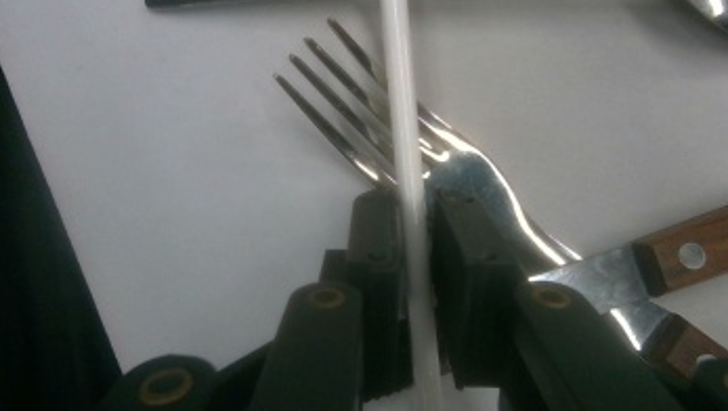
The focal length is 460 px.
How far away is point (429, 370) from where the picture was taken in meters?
0.090

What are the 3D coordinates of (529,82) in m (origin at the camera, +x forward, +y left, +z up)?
(0.118, -0.044, 0.032)

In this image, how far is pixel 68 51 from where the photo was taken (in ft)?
0.400

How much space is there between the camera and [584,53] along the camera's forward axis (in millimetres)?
119

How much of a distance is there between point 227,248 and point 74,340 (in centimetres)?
4.9

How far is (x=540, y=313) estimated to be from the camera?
6.5 cm

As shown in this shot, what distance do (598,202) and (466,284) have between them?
0.063 m

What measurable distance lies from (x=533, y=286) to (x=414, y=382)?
3.4 centimetres

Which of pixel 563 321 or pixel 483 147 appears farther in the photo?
pixel 483 147

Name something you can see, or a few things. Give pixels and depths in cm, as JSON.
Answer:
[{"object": "white chopstick", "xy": [397, 99], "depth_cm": 9.9}]

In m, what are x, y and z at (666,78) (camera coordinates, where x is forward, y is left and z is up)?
(0.117, -0.080, 0.034)

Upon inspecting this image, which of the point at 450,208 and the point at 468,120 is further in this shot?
the point at 468,120

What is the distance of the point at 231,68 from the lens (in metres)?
0.121

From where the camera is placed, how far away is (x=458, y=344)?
75mm

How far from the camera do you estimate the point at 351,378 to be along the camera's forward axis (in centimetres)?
5.3

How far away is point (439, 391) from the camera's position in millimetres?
90

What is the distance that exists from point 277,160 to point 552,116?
0.072 meters
